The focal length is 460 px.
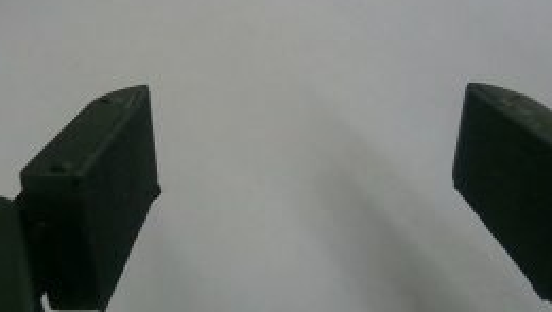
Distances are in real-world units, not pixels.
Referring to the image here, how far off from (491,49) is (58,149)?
0.160m

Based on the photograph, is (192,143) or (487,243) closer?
(487,243)

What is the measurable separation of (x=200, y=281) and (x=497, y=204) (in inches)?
4.02

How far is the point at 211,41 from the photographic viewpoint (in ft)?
0.703

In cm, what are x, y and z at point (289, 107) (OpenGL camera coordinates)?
(0.6, 2.0, -18.5)

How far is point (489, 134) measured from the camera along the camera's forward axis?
9.3cm

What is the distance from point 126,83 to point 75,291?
6.09 inches

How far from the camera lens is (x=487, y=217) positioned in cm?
9.7

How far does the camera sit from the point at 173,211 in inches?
6.92

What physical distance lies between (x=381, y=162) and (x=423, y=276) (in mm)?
41

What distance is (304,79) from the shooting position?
0.190 meters

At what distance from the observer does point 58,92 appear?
0.733 ft

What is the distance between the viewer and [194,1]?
231 mm

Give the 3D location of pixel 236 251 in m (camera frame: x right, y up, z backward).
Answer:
(-0.014, -0.033, -0.162)

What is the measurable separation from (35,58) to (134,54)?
0.202 ft

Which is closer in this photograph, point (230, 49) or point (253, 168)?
point (253, 168)

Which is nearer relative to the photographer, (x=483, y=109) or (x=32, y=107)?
(x=483, y=109)

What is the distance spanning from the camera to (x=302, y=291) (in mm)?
150

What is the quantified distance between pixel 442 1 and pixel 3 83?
0.219m

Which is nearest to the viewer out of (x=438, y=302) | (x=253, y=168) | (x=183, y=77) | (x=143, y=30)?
(x=438, y=302)

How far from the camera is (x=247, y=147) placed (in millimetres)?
181

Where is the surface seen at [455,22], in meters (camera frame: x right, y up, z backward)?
(0.073, 0.055, -0.185)

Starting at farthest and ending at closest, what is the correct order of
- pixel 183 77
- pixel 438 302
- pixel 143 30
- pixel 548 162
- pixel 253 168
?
pixel 143 30
pixel 183 77
pixel 253 168
pixel 438 302
pixel 548 162
